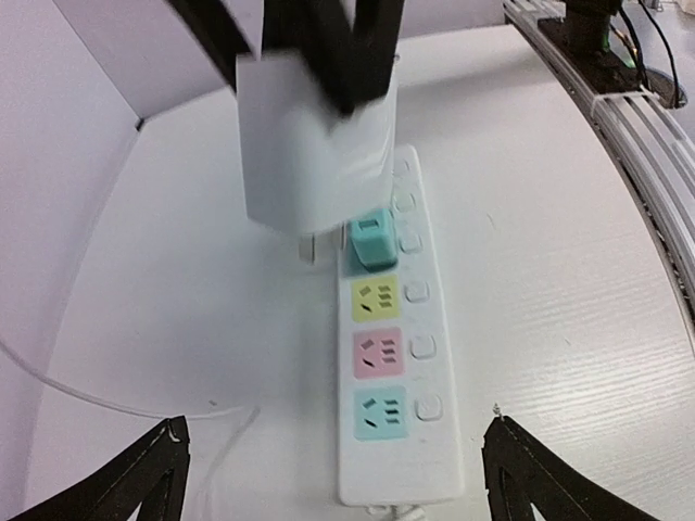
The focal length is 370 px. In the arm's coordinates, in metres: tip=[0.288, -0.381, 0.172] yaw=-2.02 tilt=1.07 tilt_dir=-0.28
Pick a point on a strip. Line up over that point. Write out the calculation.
Strip: pixel (422, 478)
Going straight down, the gripper lands at: (404, 461)
Offset right in the picture ≈ 0.011 m
Offset up in the picture ≈ -0.011 m
Picture right, in the arm's axes = (cos(yaw), sin(yaw)) = (cos(-2.02), sin(-2.02)) = (-0.434, -0.901)
Picture up, in the arm's axes = (-sin(yaw), cos(yaw)) = (0.901, -0.434)
Move = offset right × picture right + offset up × picture up = 0.011 × (-0.434, -0.901) + (-0.011) × (0.901, -0.434) = (-0.015, -0.005) m
Goal = tip + move = (0.288, -0.381) + (-0.015, -0.005) = (0.273, -0.386) m
Length of the move = √((-0.015)² + (-0.005)²) = 0.016 m
Lined up before the move (within 0.02 m)? 0.016 < 0.02, so yes
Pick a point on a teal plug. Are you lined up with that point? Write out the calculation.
Teal plug: pixel (373, 239)
Going straight down, the gripper lands at: (404, 461)
Offset right in the picture ≈ -0.004 m
Offset up in the picture ≈ 0.137 m
Picture right, in the arm's axes = (cos(yaw), sin(yaw)) = (cos(-2.02), sin(-2.02)) = (-0.434, -0.901)
Picture up, in the arm's axes = (-sin(yaw), cos(yaw)) = (0.901, -0.434)
Move = offset right × picture right + offset up × picture up = -0.004 × (-0.434, -0.901) + 0.137 × (0.901, -0.434) = (0.125, -0.056) m
Goal = tip + move = (0.288, -0.381) + (0.125, -0.056) = (0.413, -0.437) m
Length of the move = √(0.125² + (-0.056)²) = 0.137 m
Lined up (within 0.02 m)? 0.137 ≥ 0.02, so no
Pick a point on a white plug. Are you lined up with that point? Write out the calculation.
White plug: pixel (315, 152)
Going straight down, the gripper lands at: (404, 461)
Offset right in the picture ≈ 0.012 m, ignoring height (the point only appears left of the landing spot because of the viewpoint)
Offset up in the picture ≈ 0.055 m
Picture right, in the arm's axes = (cos(yaw), sin(yaw)) = (cos(-2.02), sin(-2.02)) = (-0.434, -0.901)
Picture up, in the arm's axes = (-sin(yaw), cos(yaw)) = (0.901, -0.434)
Move = offset right × picture right + offset up × picture up = 0.012 × (-0.434, -0.901) + 0.055 × (0.901, -0.434) = (0.044, -0.035) m
Goal = tip + move = (0.288, -0.381) + (0.044, -0.035) = (0.332, -0.416) m
Length of the move = √(0.044² + (-0.035)²) = 0.056 m
Lined up (within 0.02 m)? 0.056 ≥ 0.02, so no
